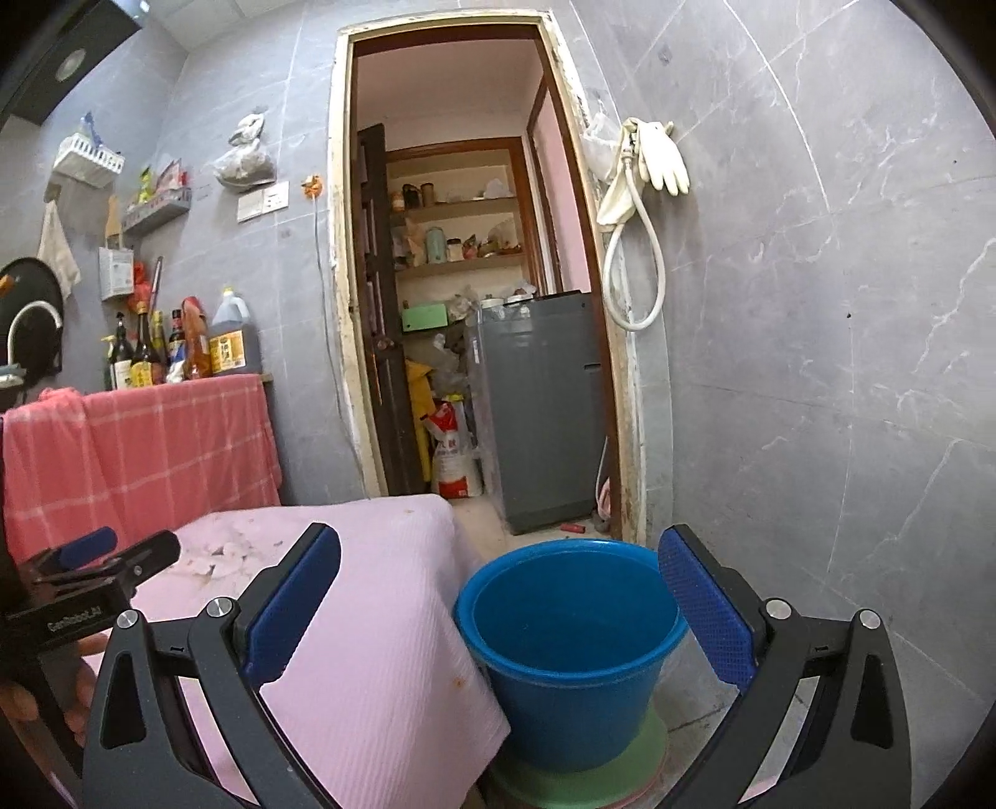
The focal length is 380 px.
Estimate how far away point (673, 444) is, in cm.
98.6
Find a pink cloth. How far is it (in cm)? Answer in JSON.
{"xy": [209, 459], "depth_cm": 58.2}
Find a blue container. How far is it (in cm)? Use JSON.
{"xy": [572, 627], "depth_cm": 52.3}
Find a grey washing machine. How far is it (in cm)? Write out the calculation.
Location: (534, 366)
Opposite edges: (524, 302), (556, 522)
Span in the image = sqrt((556 - 524)^2 + (522 - 302)^2) = 222 px
Actual span: about 82.0 cm
Distance = focal length * actual span / span in the image = 380 * 82.0 / 222 = 140.4 cm
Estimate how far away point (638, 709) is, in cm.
32.3
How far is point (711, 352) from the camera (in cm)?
75.2
